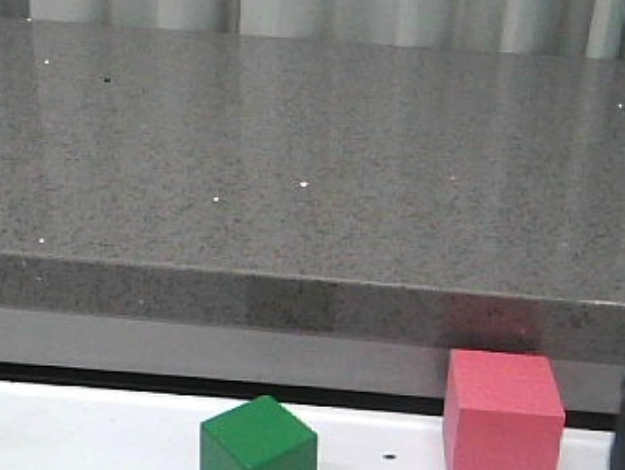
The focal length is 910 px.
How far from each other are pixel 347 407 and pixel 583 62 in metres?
0.661

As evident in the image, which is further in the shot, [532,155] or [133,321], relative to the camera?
[532,155]

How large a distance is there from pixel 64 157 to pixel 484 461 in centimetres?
41.2

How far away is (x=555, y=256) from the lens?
0.629 m

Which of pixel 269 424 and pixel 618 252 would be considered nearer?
pixel 269 424

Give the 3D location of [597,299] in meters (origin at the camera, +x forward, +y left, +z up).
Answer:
(0.579, -0.178, -0.040)

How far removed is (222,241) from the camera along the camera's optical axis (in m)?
0.625

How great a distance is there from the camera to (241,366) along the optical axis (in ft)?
2.035

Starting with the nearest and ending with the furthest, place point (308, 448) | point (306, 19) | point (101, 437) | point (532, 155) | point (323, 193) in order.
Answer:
point (308, 448), point (101, 437), point (323, 193), point (532, 155), point (306, 19)

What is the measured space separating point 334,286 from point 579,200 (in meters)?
0.242

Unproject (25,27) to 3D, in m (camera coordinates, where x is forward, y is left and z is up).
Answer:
(1.143, 0.364, 0.263)

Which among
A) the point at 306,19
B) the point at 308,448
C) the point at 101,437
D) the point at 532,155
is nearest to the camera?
the point at 308,448

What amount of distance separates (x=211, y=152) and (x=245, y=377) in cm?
22.7

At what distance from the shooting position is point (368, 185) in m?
0.724

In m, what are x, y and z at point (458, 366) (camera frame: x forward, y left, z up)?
(0.565, -0.088, -0.079)

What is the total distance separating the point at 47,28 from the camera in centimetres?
113.8

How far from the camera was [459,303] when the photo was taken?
1.908ft

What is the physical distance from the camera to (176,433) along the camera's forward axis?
0.589 m

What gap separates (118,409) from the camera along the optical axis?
0.609 metres

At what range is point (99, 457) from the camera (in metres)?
0.566

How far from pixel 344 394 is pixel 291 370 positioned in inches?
1.55

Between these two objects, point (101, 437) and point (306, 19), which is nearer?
point (101, 437)

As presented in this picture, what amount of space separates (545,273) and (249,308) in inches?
7.70
